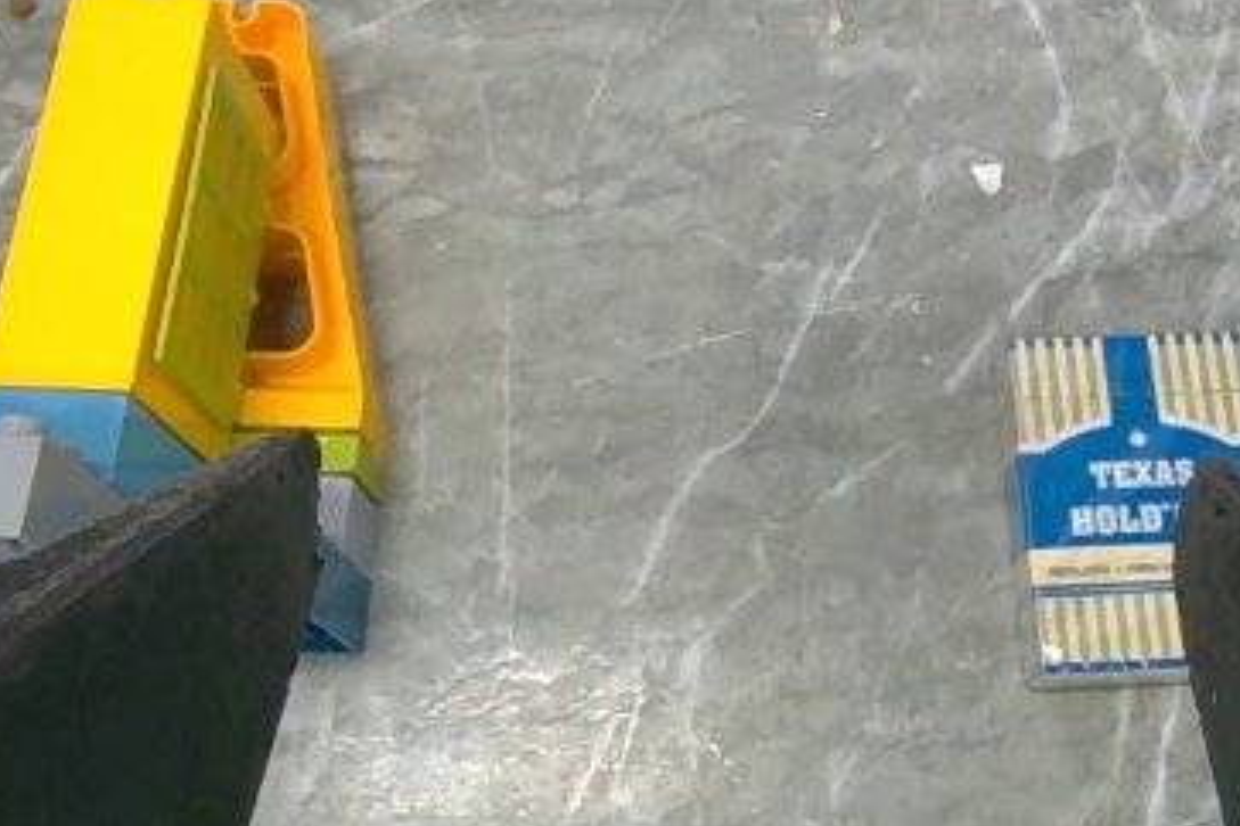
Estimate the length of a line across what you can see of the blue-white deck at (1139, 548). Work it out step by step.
Physical span ≈ 9.2 cm
Edges: (1133, 332), (1143, 680)
Span in pixels = √((1143 − 1133)² + (680 − 332)²) = 348 px
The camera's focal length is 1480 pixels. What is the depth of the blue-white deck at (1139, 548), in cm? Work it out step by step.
Distance from the camera = focal length × physical span / span in pixels = 1480 × 9.2 / 348 = 39.1 cm
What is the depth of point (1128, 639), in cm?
37.0
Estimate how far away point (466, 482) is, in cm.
39.6
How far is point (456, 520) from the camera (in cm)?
39.2
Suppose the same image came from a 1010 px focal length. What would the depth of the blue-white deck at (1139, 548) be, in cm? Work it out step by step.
Distance from the camera = focal length × physical span / span in pixels = 1010 × 9.2 / 348 = 26.7 cm
